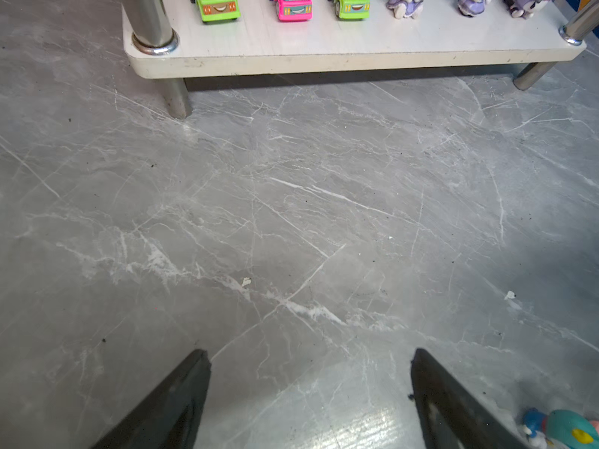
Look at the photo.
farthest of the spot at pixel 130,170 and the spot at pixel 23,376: the spot at pixel 130,170
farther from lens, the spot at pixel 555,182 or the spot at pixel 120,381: the spot at pixel 555,182
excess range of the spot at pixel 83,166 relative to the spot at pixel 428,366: 130 mm
